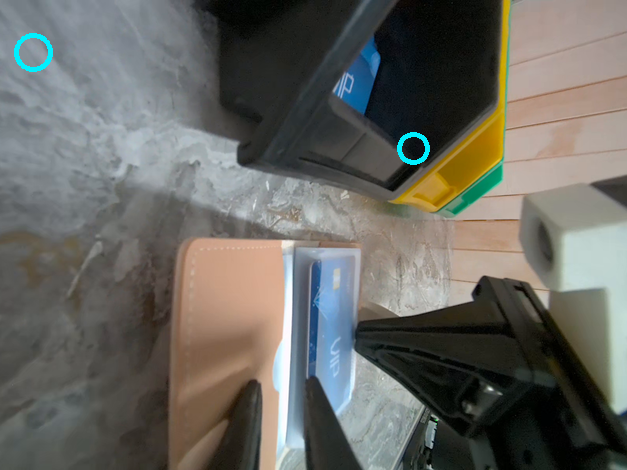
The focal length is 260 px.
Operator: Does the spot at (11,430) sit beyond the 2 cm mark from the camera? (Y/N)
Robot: Y.
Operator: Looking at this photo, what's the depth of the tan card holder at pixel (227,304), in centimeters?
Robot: 8.1 cm.
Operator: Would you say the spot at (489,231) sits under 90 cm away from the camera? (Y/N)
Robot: Y.
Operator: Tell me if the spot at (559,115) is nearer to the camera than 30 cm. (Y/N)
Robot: N.
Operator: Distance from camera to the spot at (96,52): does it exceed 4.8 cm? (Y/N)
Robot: Y.
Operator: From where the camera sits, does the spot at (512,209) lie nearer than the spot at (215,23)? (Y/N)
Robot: N.
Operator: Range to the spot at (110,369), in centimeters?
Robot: 6.8 cm.
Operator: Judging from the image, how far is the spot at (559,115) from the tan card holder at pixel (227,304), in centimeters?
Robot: 77.5 cm.
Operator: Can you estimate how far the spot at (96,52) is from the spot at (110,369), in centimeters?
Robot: 8.2 cm.
